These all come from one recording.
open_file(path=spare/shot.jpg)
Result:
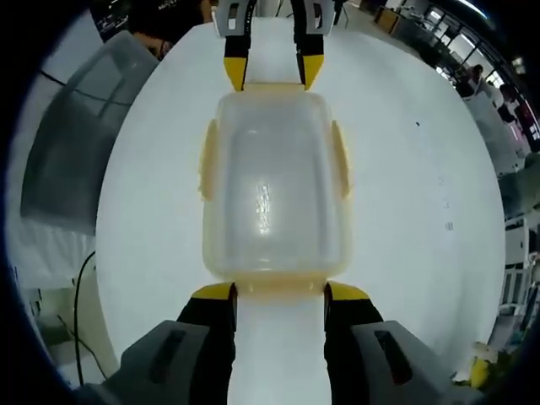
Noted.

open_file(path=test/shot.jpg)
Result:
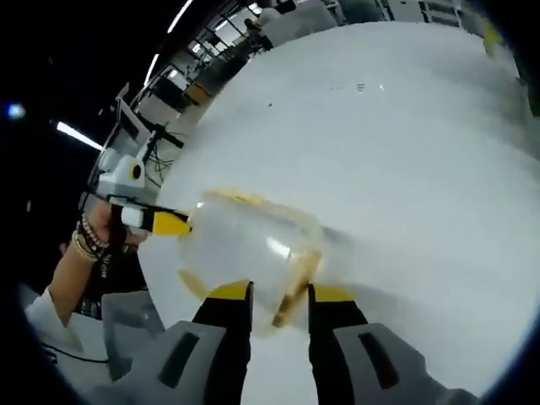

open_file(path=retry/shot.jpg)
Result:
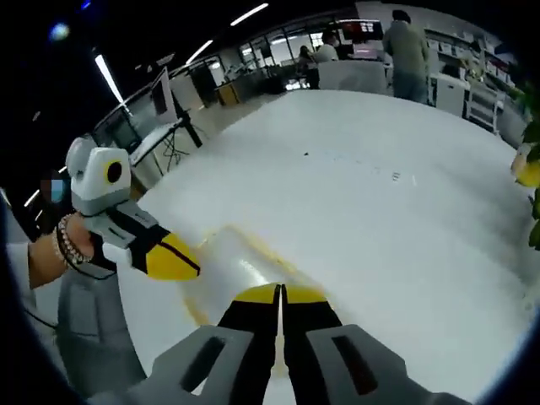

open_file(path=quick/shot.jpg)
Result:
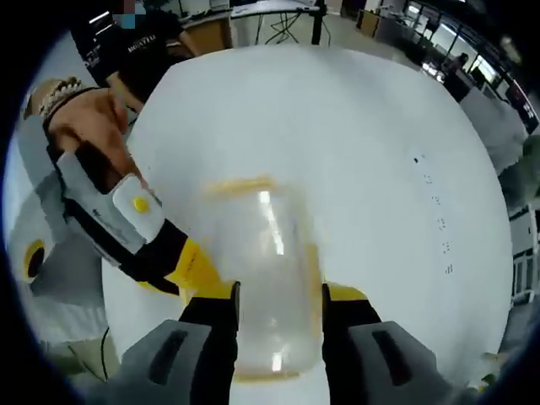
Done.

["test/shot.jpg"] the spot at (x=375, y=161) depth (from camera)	187 mm
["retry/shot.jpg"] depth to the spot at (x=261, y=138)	548 mm
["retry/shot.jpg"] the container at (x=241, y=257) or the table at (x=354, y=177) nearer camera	The container
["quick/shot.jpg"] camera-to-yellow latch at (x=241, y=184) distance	235 mm
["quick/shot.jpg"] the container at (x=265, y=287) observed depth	191 mm
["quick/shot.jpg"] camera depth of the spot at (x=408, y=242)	206 mm
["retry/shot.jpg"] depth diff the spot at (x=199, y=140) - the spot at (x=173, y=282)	561 mm
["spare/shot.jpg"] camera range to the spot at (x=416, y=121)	256 mm
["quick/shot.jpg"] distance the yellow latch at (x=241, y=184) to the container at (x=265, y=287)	134 mm
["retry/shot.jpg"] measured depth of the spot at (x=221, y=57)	3997 mm
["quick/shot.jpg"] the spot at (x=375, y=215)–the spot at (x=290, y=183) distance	127 mm
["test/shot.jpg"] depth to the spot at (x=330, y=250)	180 mm
